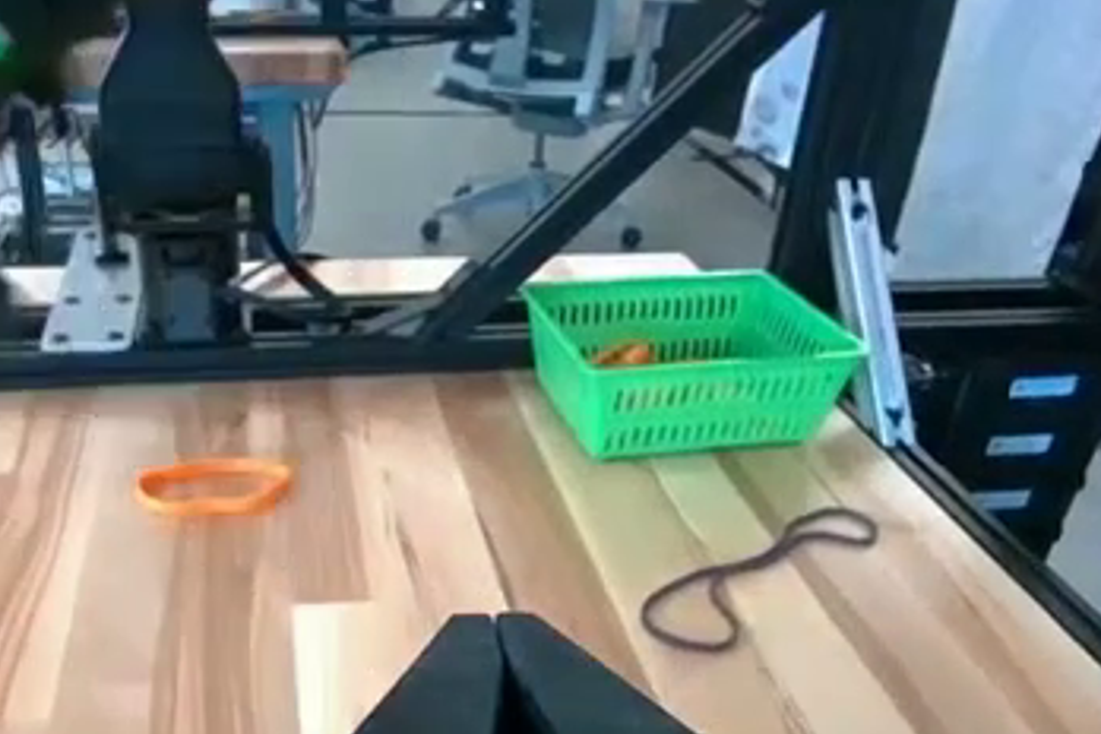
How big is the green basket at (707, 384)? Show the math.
Real span ≈ 16.1 cm
Opposite edges: (540, 372), (865, 354)
Span in pixels = √((865 − 540)² + (372 − 354)²) = 325 px
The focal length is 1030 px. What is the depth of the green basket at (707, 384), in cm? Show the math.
Depth = focal length × real span / span in pixels = 1030 × 16.1 / 325 = 51.0 cm
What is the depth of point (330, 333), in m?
0.599
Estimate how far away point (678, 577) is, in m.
0.444
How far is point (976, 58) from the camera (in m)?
2.396
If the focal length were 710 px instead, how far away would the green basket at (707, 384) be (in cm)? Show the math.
Depth = focal length × real span / span in pixels = 710 × 16.1 / 325 = 35.2 cm
